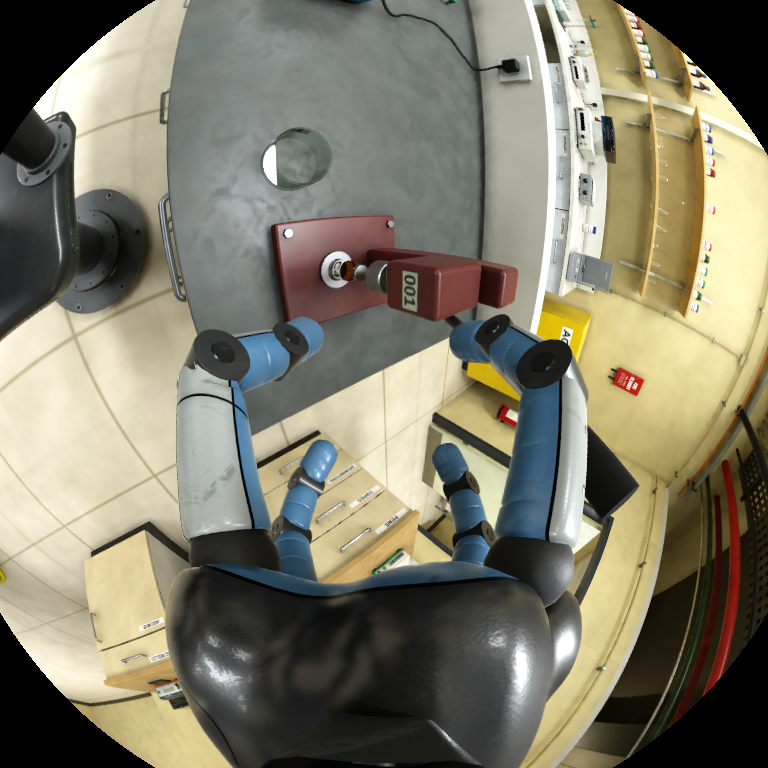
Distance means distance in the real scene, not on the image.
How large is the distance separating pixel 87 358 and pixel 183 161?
3.636 feet

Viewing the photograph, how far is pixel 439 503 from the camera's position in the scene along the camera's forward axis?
454.2 cm

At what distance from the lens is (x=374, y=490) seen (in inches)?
49.60

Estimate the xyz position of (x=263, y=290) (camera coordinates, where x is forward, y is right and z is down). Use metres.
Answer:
(0.312, -0.156, -0.121)

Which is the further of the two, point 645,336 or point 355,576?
point 645,336

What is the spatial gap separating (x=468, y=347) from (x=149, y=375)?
1.310 metres

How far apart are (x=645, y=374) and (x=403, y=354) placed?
2.540 meters

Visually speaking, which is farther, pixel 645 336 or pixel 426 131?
pixel 645 336

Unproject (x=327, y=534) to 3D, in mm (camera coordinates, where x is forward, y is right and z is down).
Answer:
(1056, -252, 672)

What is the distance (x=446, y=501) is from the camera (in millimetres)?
4168

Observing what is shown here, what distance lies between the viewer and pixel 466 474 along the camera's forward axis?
0.141 meters

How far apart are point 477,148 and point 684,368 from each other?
2.540 m

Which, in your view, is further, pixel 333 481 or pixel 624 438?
pixel 624 438

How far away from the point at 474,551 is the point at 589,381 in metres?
2.824

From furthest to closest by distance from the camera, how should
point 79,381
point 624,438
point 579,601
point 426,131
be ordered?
point 624,438 → point 579,601 → point 79,381 → point 426,131

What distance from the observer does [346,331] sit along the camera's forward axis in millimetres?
437

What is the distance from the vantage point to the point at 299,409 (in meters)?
0.434

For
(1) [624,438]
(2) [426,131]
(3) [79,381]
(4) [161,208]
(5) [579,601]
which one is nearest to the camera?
(4) [161,208]

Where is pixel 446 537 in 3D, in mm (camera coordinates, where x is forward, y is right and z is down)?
(4711, 1255, 3083)

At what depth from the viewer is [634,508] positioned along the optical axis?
1495 mm

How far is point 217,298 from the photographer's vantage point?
0.273m

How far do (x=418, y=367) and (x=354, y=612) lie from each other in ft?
7.342

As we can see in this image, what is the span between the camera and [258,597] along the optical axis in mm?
28
